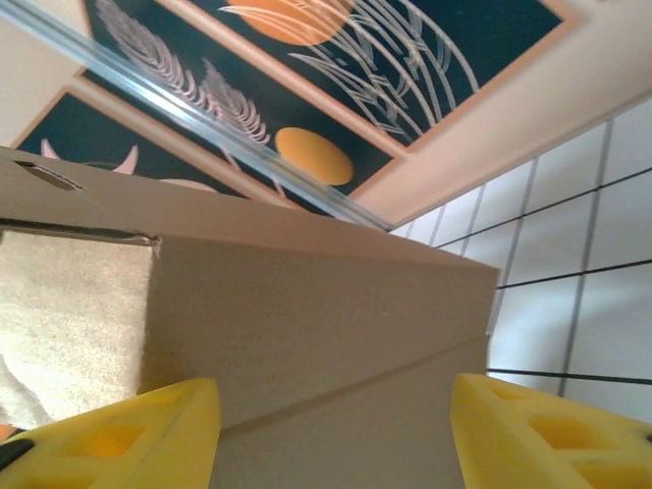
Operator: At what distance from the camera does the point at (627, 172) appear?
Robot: 39 cm, roughly.
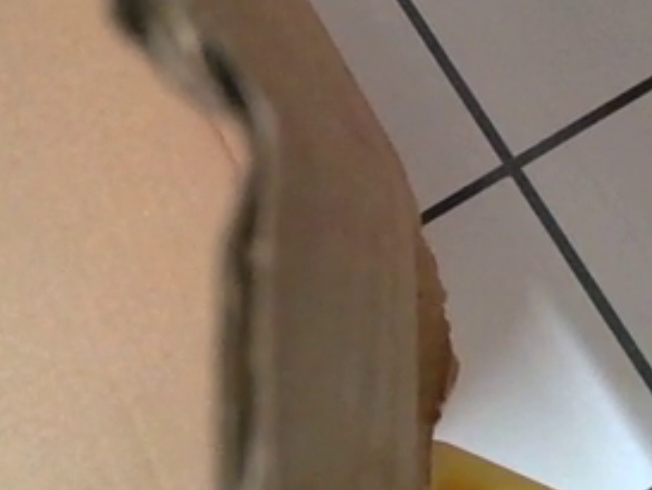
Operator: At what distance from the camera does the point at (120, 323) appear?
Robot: 30 cm, roughly.
